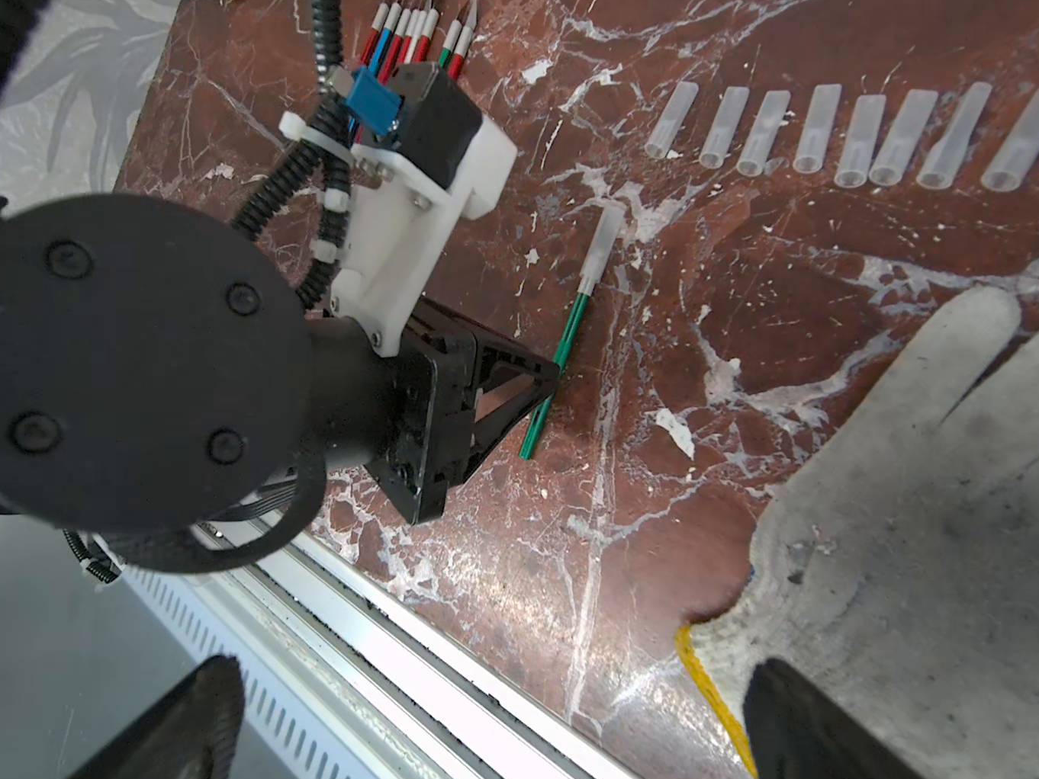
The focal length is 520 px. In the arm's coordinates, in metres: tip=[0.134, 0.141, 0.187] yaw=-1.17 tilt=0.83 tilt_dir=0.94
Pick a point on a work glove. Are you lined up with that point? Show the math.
Work glove: at (964, 495)
Where the gripper would land if lowered straight down: (675, 572)
Gap right in the image ≈ 0.112 m
Gap up in the image ≈ 0.034 m
Image right, in the arm's axes = (cos(yaw), sin(yaw)) = (cos(-1.17), sin(-1.17)) = (0.390, -0.921)
Image up, in the arm's axes = (-sin(yaw), cos(yaw)) = (0.921, 0.390)
Move = gap right × image right + gap up × image up = 0.112 × (0.390, -0.921) + 0.034 × (0.921, 0.390) = (0.075, -0.090) m
Target = tip + move = (0.134, 0.141) + (0.075, -0.090) = (0.209, 0.051) m
Distance to move = √(0.075² + (-0.090)²) = 0.117 m
Lined up (within 0.02 m)? 0.117 ≥ 0.02, so no
